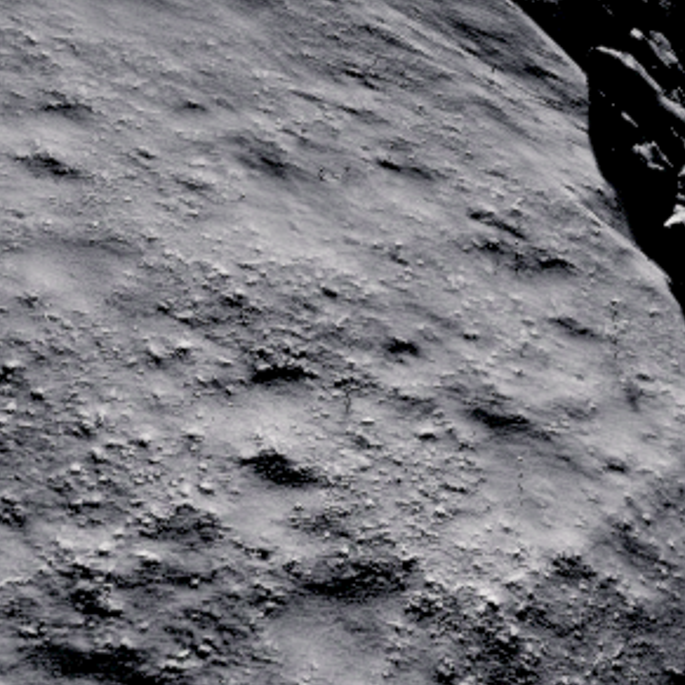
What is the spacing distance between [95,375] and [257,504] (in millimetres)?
1783

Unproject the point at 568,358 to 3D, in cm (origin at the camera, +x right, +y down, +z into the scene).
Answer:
(261, 20, 834)

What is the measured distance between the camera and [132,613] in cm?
553

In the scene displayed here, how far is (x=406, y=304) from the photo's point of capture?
8.24 metres

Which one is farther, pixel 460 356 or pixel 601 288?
pixel 601 288

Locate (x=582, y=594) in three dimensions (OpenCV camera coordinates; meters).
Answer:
(2.13, 2.24, 6.33)

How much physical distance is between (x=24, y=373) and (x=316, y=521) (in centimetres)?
264

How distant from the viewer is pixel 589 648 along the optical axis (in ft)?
19.9

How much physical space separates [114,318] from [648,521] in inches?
212

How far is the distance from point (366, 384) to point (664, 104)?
9.70 m

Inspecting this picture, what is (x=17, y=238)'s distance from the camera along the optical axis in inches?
301

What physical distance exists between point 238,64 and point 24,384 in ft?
18.7

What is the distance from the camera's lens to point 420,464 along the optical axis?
22.4 feet

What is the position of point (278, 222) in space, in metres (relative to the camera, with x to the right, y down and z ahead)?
(-0.62, -1.30, 8.61)

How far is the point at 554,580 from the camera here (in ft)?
20.7

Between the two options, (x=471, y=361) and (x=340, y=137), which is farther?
(x=340, y=137)

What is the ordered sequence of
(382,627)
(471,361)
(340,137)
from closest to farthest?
(382,627) → (471,361) → (340,137)

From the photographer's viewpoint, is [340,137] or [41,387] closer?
[41,387]

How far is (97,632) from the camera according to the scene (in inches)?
213

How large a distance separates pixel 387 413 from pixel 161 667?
9.48 ft

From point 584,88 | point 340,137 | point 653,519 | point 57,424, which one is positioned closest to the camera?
point 57,424

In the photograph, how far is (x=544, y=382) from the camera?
799 cm

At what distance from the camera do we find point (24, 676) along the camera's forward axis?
17.0 ft
